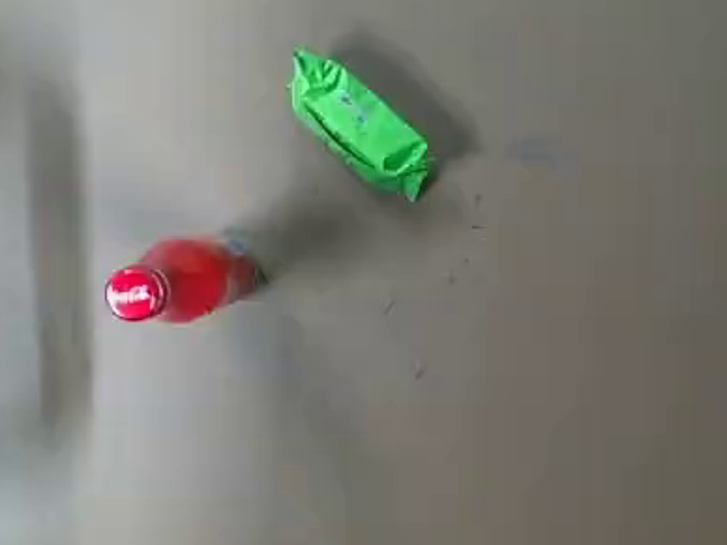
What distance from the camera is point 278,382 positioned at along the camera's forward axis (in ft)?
1.813

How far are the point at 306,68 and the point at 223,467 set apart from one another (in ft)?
0.998

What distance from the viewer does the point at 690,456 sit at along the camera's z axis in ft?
1.761

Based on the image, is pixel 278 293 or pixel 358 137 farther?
pixel 278 293

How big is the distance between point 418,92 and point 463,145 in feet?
0.163

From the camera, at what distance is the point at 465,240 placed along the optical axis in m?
0.536

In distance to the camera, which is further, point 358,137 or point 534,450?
point 534,450

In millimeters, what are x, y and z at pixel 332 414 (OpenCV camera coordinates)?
(-24, 110, 552)

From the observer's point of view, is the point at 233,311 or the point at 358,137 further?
the point at 233,311

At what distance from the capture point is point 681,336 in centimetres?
53.1

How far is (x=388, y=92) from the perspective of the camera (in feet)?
1.747

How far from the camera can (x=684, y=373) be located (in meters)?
0.533

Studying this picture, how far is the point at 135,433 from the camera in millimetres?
562

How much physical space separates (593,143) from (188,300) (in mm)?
308

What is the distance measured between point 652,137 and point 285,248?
0.278 metres

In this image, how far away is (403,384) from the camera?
54.7cm

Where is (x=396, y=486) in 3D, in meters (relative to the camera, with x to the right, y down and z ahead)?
(0.025, 0.166, 0.552)

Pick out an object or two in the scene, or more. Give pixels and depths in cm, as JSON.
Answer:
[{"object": "green snack", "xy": [360, 126], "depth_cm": 48.4}, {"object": "upright cola", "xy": [169, 289], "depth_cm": 38.6}]
